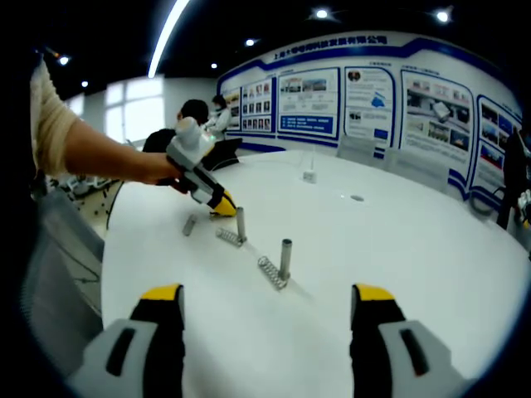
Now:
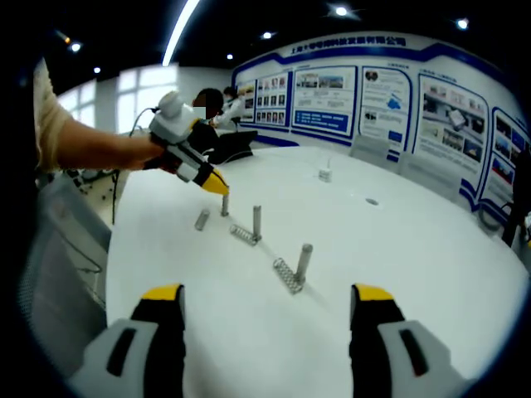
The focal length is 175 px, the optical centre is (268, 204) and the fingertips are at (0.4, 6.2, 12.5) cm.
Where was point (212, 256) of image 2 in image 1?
[200, 259]
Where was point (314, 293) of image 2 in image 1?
[299, 288]
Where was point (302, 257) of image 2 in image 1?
[283, 252]
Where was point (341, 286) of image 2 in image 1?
[327, 281]
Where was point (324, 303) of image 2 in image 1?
[311, 298]
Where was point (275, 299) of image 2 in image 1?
[260, 296]
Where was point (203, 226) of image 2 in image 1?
[190, 232]
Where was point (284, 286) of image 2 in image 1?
[269, 283]
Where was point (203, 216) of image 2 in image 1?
[191, 223]
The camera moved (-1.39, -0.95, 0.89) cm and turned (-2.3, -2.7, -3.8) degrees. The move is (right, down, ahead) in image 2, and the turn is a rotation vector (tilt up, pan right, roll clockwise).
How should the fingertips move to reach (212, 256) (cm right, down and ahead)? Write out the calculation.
Match in image 1: (200, 259)
Lens distortion: too large to triangulate
Estimated depth: about 23.1 cm
Right of the camera: about -7.8 cm
Down from the camera: about 7.3 cm
From the fingertips = (right, down, depth) - fingertips = (-7.8, 7.3, 23.1) - (0.4, 6.2, 12.5) = (-8.2, 1.1, 10.6) cm
Between the fingers? no
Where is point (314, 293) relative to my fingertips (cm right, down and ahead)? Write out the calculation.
Match in image 1: (299, 288)
Lens distortion: too large to triangulate
Estimated depth: about 18.5 cm
Right of the camera: about 5.5 cm
Down from the camera: about 10.6 cm
From the fingertips = (right, down, depth) - fingertips = (5.5, 10.6, 18.5) - (0.4, 6.2, 12.5) = (5.1, 4.4, 6.0) cm
Between the fingers? no
